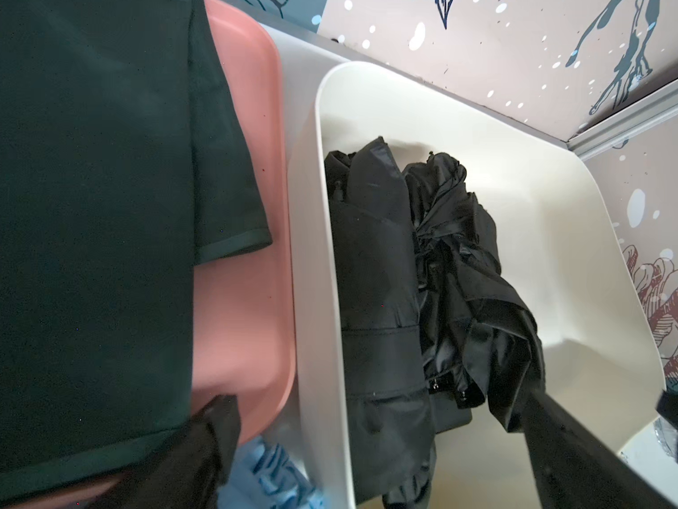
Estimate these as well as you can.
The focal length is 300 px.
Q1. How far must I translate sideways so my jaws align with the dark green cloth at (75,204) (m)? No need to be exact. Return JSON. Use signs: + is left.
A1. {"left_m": 0.14}

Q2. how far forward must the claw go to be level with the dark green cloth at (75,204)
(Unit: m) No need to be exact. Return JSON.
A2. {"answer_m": 0.07}

